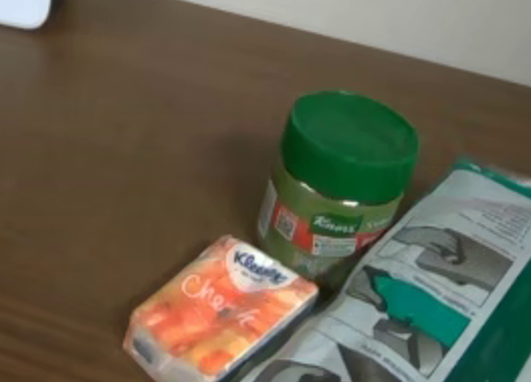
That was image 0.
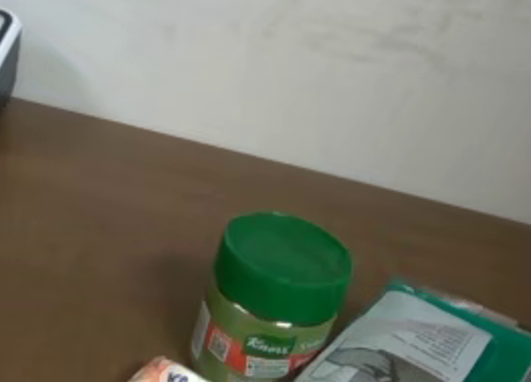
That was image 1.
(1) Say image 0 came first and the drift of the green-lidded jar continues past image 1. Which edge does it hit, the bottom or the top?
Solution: The bottom.
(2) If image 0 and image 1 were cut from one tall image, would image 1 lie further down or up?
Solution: Up.
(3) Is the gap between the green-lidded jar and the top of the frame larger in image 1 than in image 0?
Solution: Yes.
